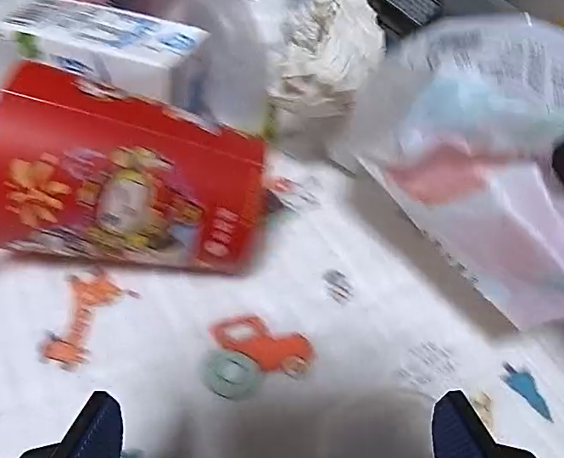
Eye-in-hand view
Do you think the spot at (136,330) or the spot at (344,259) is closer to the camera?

the spot at (136,330)

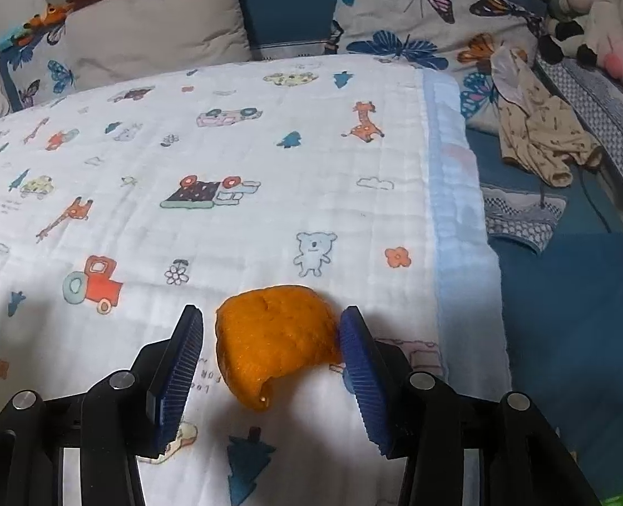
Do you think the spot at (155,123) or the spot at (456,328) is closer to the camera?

the spot at (456,328)

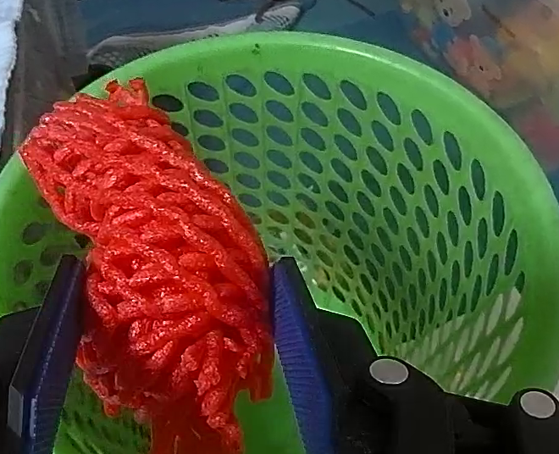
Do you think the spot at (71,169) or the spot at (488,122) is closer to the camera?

the spot at (71,169)

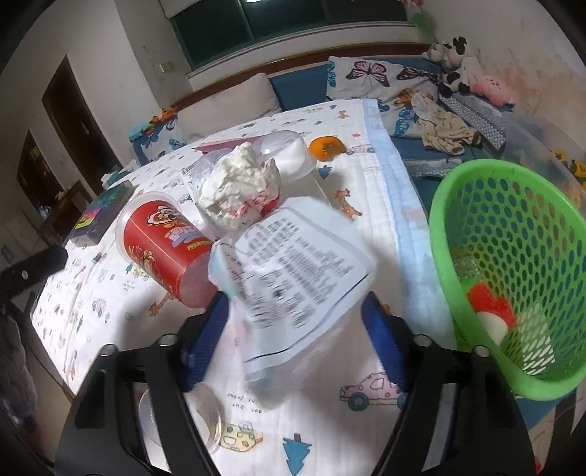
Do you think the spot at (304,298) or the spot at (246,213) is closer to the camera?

the spot at (304,298)

